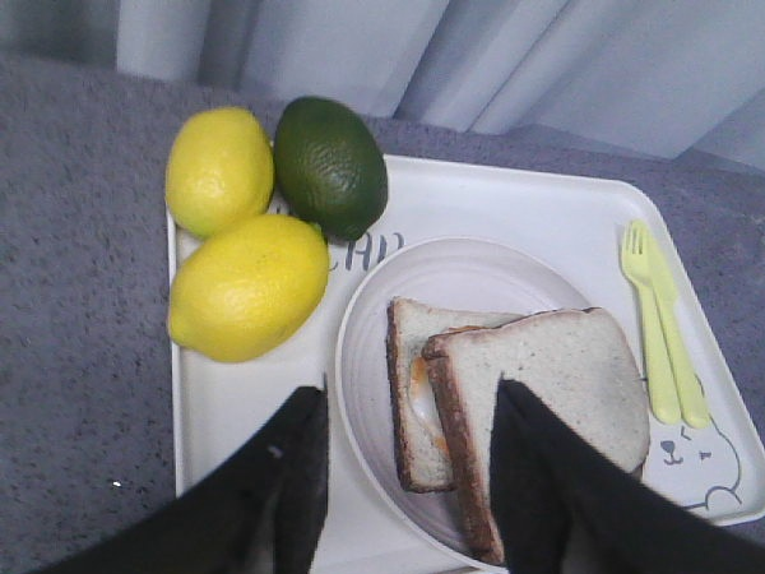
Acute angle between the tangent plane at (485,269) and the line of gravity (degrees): 83
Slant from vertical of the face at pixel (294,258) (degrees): 72
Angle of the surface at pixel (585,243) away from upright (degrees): 86
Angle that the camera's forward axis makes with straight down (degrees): 35
